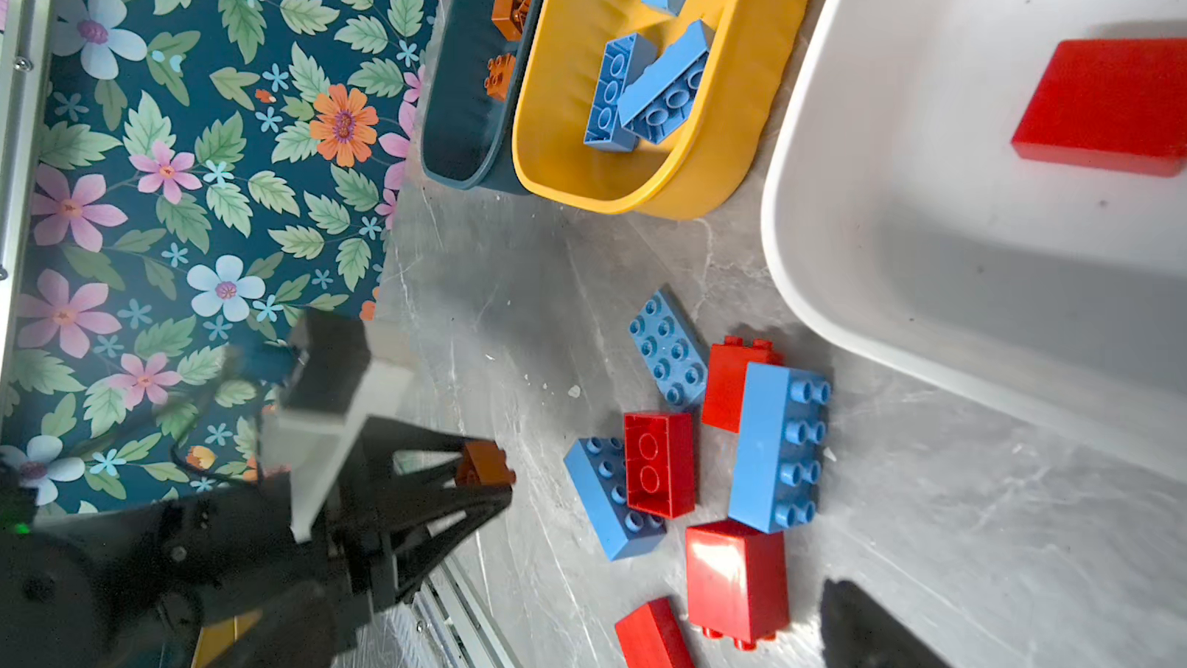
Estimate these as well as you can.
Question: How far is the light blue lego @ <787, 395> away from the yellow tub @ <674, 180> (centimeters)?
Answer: 10.2 cm

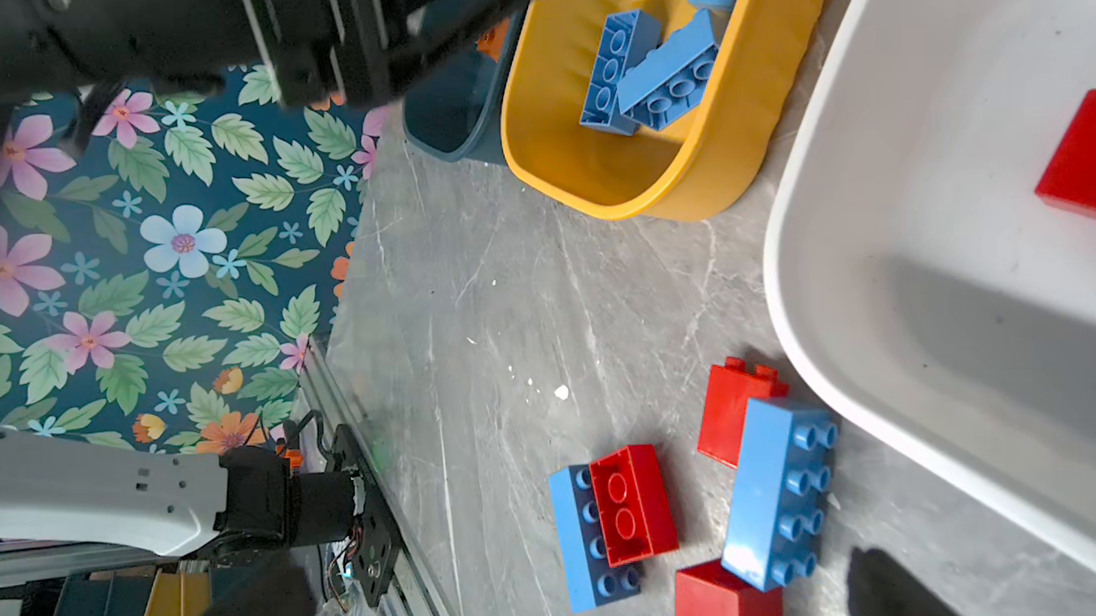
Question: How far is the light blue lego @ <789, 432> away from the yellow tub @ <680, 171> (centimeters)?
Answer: 10.2 cm

